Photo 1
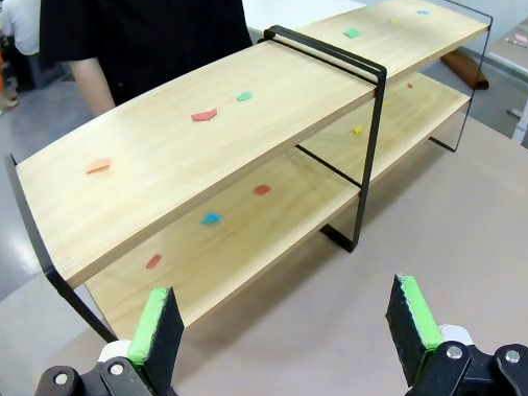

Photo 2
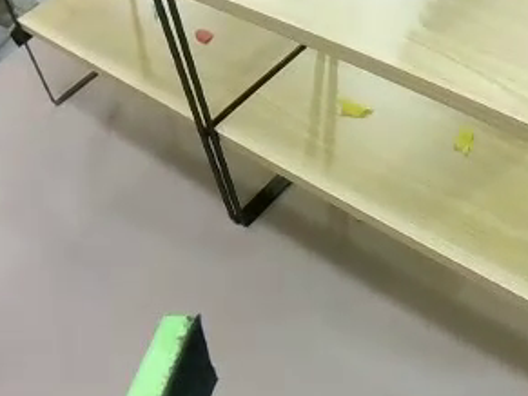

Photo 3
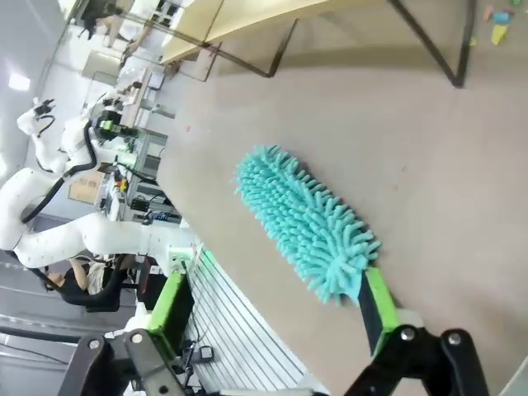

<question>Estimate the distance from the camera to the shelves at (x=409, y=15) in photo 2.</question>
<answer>It's 43.3 cm away.</answer>
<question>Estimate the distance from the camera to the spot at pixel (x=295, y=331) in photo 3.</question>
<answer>I'd say 40.1 cm.</answer>
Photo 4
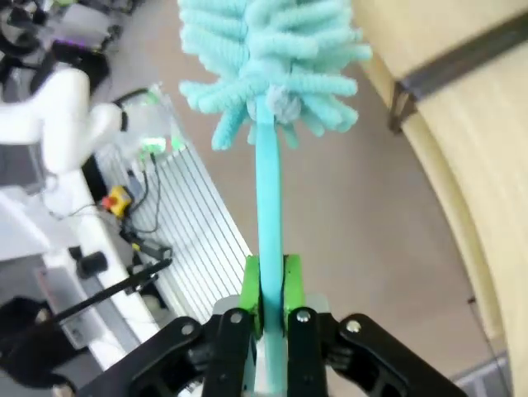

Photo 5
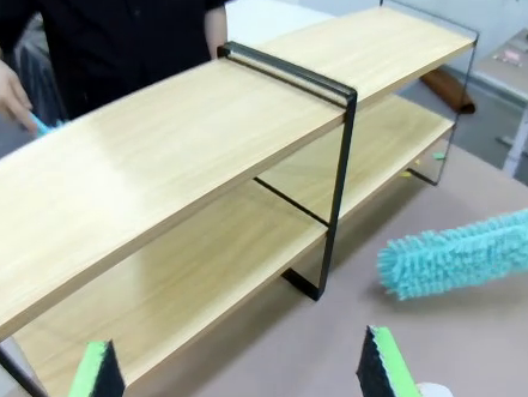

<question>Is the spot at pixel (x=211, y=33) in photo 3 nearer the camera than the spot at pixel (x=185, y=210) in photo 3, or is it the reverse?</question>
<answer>The spot at pixel (x=211, y=33) in photo 3 is closer.</answer>
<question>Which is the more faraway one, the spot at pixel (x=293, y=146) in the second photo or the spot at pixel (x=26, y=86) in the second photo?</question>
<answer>The spot at pixel (x=26, y=86) in the second photo lies farther out.</answer>
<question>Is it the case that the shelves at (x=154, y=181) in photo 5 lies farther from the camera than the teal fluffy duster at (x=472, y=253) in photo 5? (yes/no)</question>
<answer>No.</answer>
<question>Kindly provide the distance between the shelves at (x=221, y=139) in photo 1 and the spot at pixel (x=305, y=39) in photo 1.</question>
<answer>About 21.6 cm.</answer>
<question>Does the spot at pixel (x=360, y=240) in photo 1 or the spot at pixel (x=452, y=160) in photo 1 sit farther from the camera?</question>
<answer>The spot at pixel (x=452, y=160) in photo 1 is more distant.</answer>
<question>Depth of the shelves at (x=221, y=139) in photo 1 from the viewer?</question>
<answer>37.1 cm.</answer>
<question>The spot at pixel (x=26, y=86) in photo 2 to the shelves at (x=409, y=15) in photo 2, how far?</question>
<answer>Somewhere around 78.3 cm.</answer>
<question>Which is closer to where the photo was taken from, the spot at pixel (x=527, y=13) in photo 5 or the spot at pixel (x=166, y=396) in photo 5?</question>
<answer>Looks like the spot at pixel (x=166, y=396) in photo 5.</answer>
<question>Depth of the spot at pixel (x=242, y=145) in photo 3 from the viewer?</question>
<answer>Maybe 62.2 cm.</answer>
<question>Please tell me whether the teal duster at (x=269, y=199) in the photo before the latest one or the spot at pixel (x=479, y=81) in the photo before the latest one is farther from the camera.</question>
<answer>The spot at pixel (x=479, y=81) in the photo before the latest one sits farther back.</answer>
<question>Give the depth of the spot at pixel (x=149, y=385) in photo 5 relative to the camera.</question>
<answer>55.7 cm or so.</answer>
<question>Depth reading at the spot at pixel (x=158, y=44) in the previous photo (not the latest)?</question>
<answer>Roughly 69.9 cm.</answer>
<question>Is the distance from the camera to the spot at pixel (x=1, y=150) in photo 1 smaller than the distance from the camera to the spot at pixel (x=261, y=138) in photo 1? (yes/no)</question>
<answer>No.</answer>
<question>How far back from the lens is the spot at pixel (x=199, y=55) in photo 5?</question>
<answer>91.4 cm.</answer>
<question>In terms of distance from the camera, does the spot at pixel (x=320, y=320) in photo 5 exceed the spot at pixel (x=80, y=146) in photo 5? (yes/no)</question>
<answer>Yes.</answer>
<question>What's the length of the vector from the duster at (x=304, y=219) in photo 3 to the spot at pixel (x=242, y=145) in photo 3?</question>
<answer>Looks like 29.6 cm.</answer>
